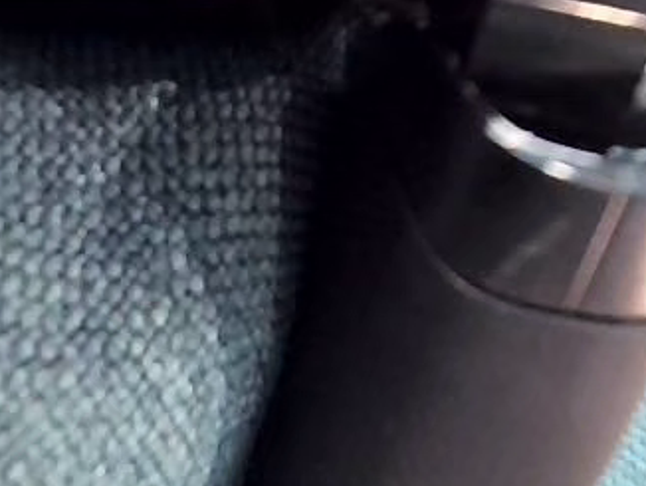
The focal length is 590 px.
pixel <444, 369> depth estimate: 5.8 cm
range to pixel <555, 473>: 6.4 cm
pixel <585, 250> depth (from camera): 5.3 cm
